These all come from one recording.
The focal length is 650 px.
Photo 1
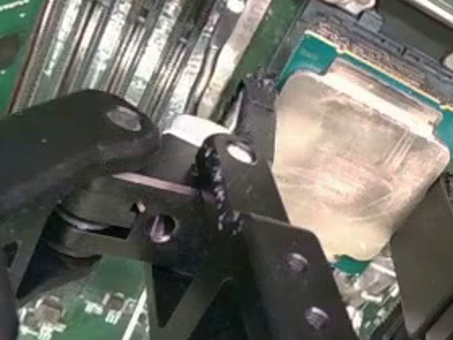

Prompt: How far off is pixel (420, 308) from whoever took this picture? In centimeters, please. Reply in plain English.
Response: That's 13.1 centimeters.

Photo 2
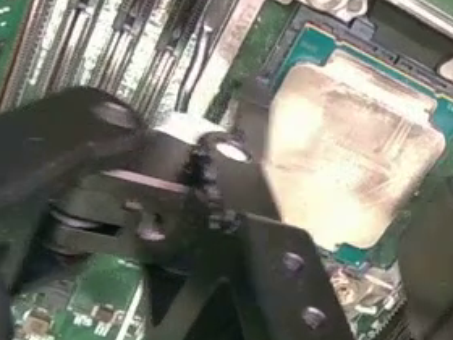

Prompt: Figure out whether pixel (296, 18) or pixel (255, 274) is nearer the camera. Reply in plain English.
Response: Pixel (255, 274) is in front.

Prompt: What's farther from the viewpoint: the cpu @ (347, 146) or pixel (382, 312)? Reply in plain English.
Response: Pixel (382, 312) lies farther out.

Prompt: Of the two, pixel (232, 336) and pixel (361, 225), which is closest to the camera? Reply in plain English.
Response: Pixel (232, 336) is closest.

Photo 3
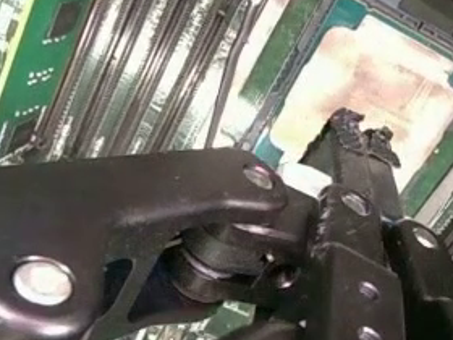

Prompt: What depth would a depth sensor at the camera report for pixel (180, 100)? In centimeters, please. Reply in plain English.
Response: Estimated at 18.4 centimeters.

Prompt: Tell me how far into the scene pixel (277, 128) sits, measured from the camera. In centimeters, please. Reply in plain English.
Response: The camera is 17.8 centimeters from pixel (277, 128).

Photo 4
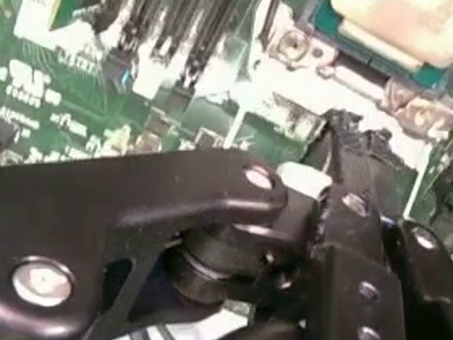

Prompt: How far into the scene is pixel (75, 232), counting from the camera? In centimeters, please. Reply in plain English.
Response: Somewhere near 8.1 centimeters.

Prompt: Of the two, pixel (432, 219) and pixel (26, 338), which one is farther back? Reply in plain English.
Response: Probably pixel (432, 219).

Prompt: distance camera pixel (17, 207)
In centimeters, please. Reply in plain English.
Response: It's 8.0 centimeters away.

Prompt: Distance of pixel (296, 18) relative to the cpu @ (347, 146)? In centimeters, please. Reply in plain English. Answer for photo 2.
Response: Close to 3.2 centimeters.

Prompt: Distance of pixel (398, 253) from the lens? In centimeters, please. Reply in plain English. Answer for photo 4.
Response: Close to 12.1 centimeters.

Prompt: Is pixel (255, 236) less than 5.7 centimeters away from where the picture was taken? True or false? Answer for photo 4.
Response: false

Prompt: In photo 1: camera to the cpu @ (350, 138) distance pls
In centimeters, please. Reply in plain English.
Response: It's about 14.2 centimeters away.

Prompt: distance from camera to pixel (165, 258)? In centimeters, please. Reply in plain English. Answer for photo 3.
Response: Around 11.1 centimeters.

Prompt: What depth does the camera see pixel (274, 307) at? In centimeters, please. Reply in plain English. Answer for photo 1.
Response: The camera is 7.7 centimeters from pixel (274, 307).

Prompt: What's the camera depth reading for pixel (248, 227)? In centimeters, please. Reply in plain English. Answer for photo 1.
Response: It's roughly 9.1 centimeters from the lens.

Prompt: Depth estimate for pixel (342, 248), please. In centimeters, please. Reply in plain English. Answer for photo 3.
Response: Approximately 9.8 centimeters.

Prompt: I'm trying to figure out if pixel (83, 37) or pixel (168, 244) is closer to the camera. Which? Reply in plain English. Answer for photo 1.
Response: Pixel (168, 244) sits closer.

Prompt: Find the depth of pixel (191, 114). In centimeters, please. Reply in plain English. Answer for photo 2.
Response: Around 15.9 centimeters.

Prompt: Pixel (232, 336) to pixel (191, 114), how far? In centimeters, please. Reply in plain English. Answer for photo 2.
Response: Close to 8.7 centimeters.

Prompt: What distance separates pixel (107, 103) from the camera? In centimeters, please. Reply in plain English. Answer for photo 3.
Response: It's about 18.6 centimeters away.

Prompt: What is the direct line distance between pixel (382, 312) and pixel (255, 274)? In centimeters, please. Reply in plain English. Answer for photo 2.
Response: 11.6 centimeters or so.

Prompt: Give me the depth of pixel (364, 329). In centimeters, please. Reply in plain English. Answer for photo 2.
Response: Estimated at 18.9 centimeters.

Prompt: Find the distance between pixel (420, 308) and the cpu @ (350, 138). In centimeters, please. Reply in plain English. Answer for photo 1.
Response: I'd say 4.0 centimeters.

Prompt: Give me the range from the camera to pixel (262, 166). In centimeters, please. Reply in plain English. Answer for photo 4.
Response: It's roughly 12.1 centimeters from the lens.

